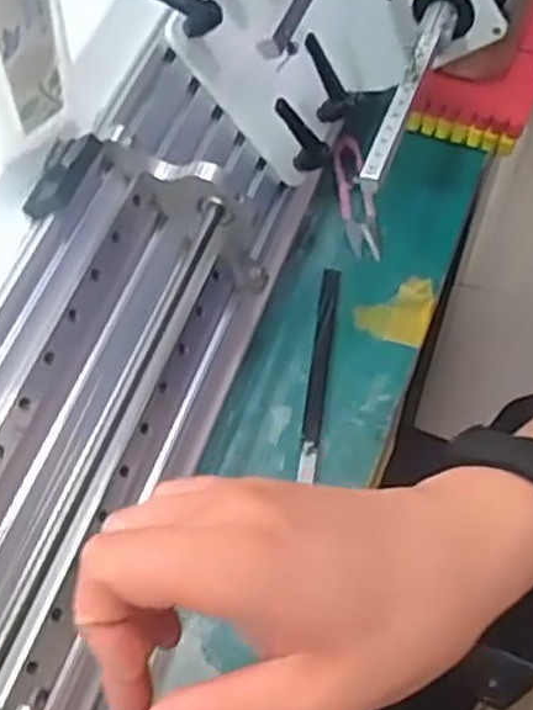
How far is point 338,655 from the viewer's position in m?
0.253

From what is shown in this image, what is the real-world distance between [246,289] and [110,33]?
0.178 metres

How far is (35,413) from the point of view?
0.378 m

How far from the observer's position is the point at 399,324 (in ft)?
1.750

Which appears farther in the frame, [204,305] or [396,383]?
[396,383]

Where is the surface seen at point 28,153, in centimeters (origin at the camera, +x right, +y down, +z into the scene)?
(-11.5, -9.5, 42.7)

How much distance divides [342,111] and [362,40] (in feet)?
0.162

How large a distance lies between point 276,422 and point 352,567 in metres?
0.244

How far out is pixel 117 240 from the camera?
1.422ft

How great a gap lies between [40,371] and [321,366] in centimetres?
18.9

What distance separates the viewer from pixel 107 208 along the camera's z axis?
0.442 m

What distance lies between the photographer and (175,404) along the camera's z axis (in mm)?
438

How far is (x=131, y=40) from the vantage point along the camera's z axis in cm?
52.3

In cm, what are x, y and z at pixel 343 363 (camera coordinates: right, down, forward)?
(4.8, 0.7, 52.1)

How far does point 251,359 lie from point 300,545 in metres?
0.270

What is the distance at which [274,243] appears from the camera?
550 mm

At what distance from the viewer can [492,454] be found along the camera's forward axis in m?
0.319

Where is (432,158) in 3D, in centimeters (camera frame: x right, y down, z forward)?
(11.8, -13.5, 60.6)

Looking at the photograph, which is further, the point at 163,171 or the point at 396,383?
the point at 396,383

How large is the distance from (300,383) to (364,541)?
10.08 inches
